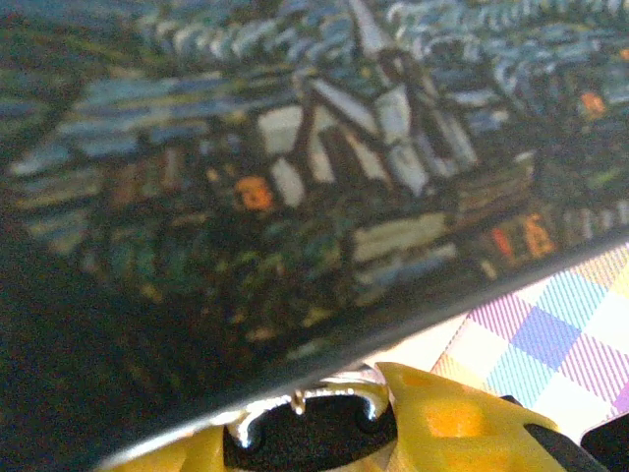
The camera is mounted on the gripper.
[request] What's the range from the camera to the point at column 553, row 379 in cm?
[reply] 68.8 cm
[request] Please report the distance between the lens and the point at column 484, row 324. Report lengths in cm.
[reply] 78.1 cm
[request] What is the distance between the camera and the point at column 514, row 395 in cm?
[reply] 70.9 cm
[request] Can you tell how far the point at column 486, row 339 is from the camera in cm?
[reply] 76.7 cm
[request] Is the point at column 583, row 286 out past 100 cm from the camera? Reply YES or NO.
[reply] NO
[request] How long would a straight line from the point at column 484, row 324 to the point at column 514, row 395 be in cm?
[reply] 14.0 cm
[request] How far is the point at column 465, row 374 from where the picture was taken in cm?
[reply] 76.4 cm
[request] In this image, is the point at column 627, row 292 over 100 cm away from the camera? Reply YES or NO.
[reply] NO
